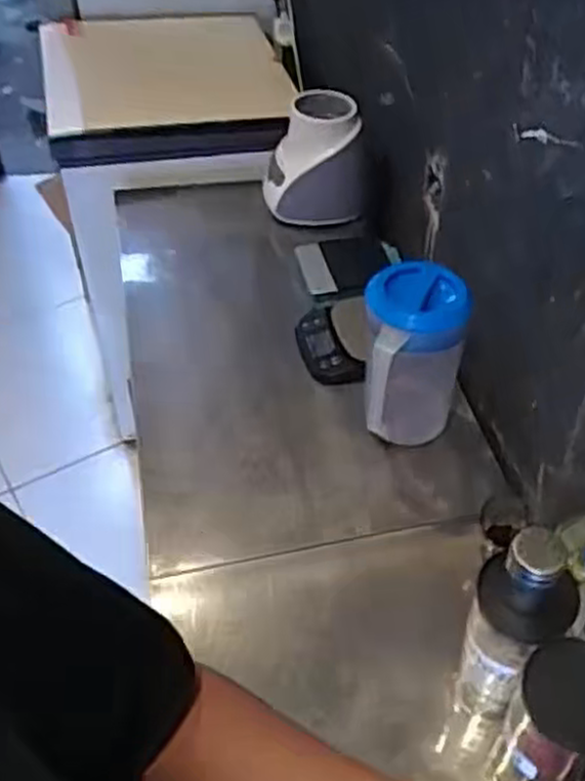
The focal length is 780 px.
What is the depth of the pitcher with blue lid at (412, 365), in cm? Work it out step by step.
Opposite edges: (415, 261), (415, 447)
Real size ≈ 23.6 cm
Apparent size = 447 − 261 = 186 px
Distance from the camera = focal length × real size ÷ apparent size = 780 × 23.6 ÷ 186 = 99.0 cm
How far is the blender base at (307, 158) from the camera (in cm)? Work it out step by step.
Opposite edges: (314, 89), (314, 227)
Real size ≈ 24.0 cm
Apparent size = 227 − 89 = 138 px
Distance from the camera = focal length × real size ÷ apparent size = 780 × 24.0 ÷ 138 = 135.7 cm
